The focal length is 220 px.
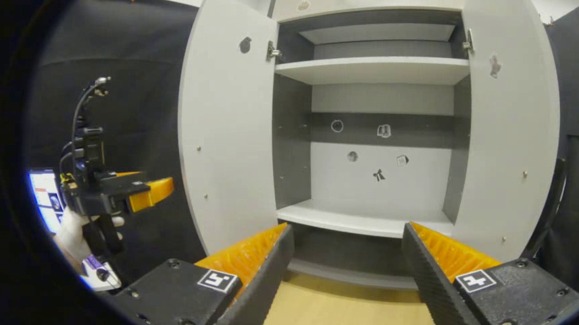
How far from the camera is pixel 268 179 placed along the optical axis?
572 millimetres

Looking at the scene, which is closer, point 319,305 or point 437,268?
point 437,268

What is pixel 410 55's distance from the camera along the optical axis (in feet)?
1.852

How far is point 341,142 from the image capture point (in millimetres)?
796

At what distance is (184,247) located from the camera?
43.28 inches

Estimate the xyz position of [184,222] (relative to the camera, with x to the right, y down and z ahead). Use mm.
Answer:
(-611, 379, 1078)

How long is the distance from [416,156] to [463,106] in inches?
11.54

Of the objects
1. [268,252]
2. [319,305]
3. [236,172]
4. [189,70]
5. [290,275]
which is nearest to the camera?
[268,252]

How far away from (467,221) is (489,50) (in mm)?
359

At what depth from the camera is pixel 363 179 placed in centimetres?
79.1

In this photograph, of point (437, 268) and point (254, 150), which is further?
point (254, 150)

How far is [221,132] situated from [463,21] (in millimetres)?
579

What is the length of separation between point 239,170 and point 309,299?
59.6cm

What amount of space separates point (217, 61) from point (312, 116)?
0.523 metres

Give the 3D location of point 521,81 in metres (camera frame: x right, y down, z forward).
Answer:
(0.244, -0.098, 0.113)

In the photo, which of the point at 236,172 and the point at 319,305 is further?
the point at 319,305

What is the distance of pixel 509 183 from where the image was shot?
15.9 cm

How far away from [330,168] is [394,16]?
2.139ft

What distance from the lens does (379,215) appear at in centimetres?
65.6

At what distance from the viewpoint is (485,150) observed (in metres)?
0.243

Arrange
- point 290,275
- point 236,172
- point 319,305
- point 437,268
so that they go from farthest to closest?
1. point 290,275
2. point 319,305
3. point 236,172
4. point 437,268

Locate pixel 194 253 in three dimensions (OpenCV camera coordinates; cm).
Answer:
(-60.6, 61.3, 110.6)

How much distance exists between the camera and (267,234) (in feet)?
0.470
